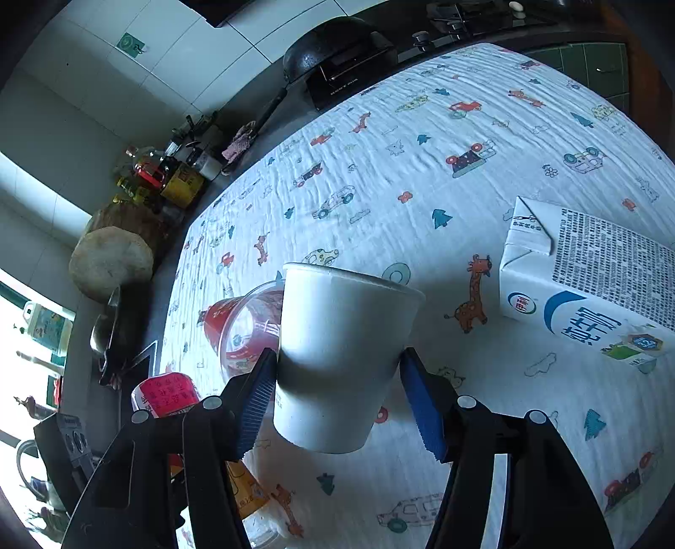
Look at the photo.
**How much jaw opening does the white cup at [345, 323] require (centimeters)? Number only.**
5.3

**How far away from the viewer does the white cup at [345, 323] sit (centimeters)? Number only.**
9.9

